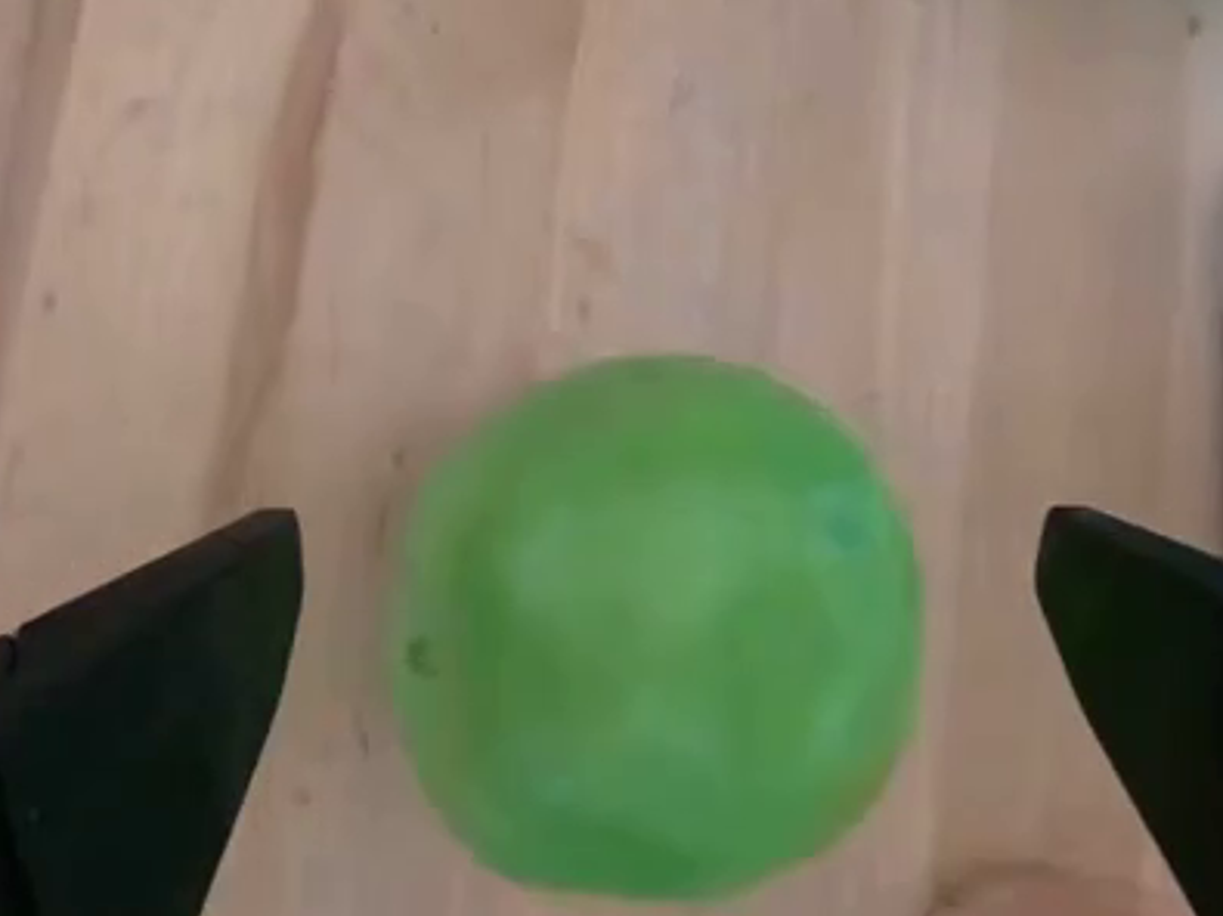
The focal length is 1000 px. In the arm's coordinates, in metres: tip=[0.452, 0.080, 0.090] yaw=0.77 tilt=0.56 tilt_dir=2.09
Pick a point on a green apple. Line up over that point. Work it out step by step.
Green apple: at (661, 626)
Spot straight below the gripper: (647, 549)
Error right in the picture ~ 0.002 m
Error up in the picture ~ -0.008 m
Picture right, in the arm's axes = (cos(yaw), sin(yaw)) = (cos(0.77), sin(0.77)) = (0.718, 0.696)
Picture up, in the arm's axes = (-sin(yaw), cos(yaw)) = (-0.696, 0.718)
Move = error right * picture right + error up * picture up = 0.002 * (0.718, 0.696) + (-0.008) * (-0.696, 0.718) = (0.007, -0.004) m
Target = tip + move = (0.452, 0.080) + (0.007, -0.004) = (0.459, 0.076) m
Length of the move = sqrt(0.007**2 + (-0.004)**2) = 0.008 m
Lined up before the move (within 0.02 m)? 0.008 < 0.02, so yes
